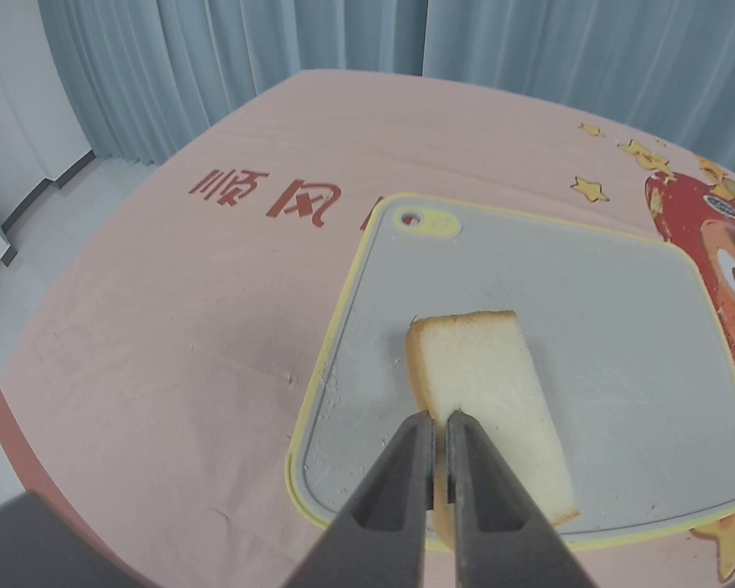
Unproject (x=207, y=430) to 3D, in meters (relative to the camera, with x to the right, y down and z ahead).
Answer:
(-0.080, 0.066, 0.135)

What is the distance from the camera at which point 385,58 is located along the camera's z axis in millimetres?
757

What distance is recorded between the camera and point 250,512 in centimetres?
11.3

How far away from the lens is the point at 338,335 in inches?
6.02

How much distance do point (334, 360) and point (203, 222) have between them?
16.1cm

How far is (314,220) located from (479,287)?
12.2 cm

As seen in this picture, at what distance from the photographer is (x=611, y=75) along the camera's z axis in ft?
1.664

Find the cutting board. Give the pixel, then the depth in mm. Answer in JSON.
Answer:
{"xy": [626, 332], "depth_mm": 131}

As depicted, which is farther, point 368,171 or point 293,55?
point 293,55

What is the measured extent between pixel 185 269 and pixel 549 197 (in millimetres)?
281

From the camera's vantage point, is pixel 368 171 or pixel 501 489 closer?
pixel 501 489

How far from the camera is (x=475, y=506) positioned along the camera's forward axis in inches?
2.04

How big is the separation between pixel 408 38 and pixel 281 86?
0.562m

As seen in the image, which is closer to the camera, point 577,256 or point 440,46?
point 577,256

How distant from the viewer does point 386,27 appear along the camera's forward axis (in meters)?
0.674

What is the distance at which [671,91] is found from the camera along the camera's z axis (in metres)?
0.430

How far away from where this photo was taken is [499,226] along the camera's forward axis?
18.6 centimetres

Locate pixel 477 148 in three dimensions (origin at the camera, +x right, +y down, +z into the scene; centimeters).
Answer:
(10.2, -14.0, 25.2)
